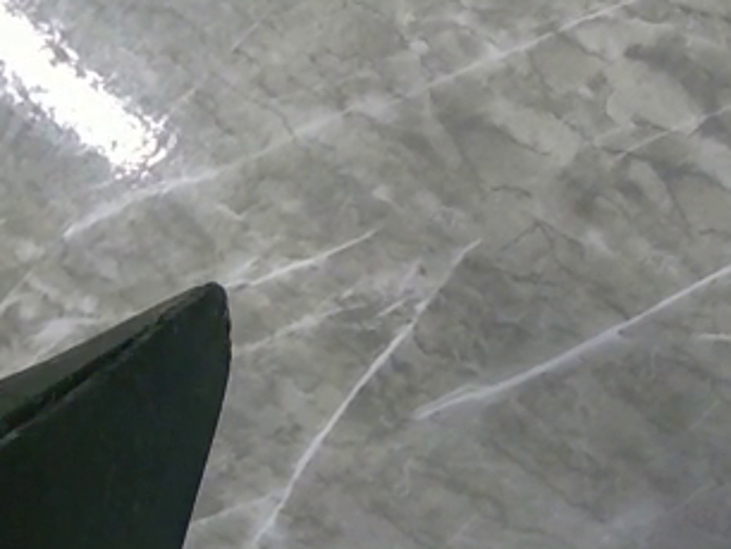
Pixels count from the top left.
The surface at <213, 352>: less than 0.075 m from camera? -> no
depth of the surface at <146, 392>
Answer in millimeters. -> 124 mm
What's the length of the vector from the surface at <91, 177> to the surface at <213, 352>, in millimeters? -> 105 mm
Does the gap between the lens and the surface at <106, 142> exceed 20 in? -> no
